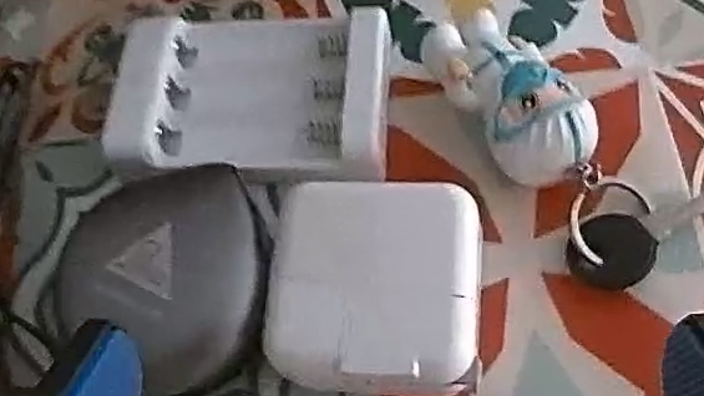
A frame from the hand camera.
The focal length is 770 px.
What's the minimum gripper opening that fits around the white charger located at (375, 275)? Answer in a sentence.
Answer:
The width across the white charger located at (375, 275) works out to 4.4 centimeters.
